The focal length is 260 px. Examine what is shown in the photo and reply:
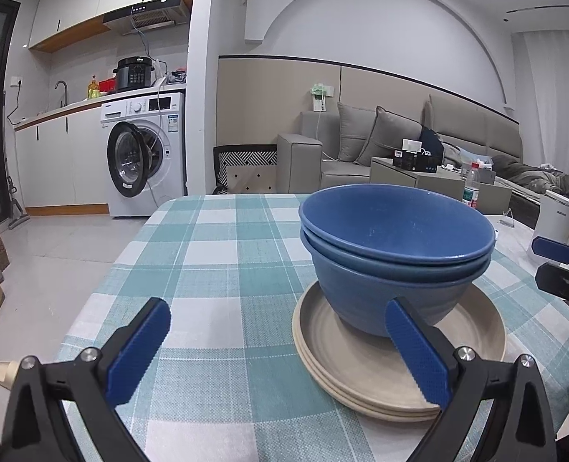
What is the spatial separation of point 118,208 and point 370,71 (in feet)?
7.724

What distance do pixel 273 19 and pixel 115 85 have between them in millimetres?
1387

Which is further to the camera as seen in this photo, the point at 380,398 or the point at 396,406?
the point at 380,398

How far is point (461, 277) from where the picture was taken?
12.4 centimetres

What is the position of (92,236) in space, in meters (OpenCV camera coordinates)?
(-1.259, 0.042, 1.332)

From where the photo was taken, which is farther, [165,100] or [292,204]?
[165,100]

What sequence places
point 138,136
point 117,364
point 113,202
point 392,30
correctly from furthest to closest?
point 392,30, point 113,202, point 138,136, point 117,364

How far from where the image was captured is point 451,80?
1942mm

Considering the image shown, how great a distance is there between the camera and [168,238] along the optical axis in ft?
1.299

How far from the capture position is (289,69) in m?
1.815

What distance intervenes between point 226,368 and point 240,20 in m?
2.388

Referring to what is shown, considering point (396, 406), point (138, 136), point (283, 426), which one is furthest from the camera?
point (138, 136)

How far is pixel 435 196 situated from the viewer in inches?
9.21

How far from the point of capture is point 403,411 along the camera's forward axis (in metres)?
0.115

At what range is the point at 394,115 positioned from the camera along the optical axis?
1521mm

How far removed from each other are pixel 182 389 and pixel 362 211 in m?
0.229

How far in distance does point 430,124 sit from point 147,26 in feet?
9.000

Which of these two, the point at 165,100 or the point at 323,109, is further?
the point at 323,109

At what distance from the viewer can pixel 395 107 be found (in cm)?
202.1

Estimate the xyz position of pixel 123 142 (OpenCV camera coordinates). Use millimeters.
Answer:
(-1020, -556, 1318)

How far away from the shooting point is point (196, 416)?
0.139 m

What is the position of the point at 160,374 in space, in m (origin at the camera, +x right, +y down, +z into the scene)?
(-0.101, 0.118, 0.168)

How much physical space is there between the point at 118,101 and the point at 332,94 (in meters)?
1.675
